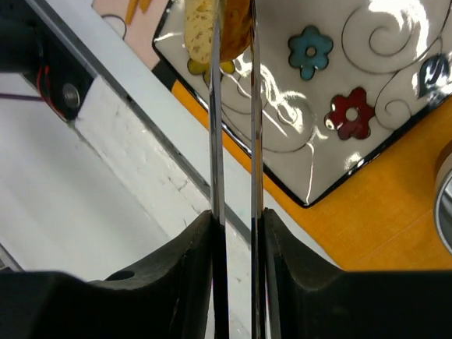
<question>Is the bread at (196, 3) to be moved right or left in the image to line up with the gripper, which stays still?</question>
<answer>right</answer>
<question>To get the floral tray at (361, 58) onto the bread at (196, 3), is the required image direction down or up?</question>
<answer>up</answer>
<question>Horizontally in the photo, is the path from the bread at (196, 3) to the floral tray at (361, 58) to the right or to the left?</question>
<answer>right</answer>
